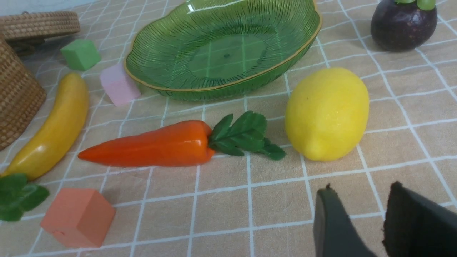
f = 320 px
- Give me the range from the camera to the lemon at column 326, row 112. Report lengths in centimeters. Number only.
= 23.6
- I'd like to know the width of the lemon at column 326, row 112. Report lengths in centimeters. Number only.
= 6.4
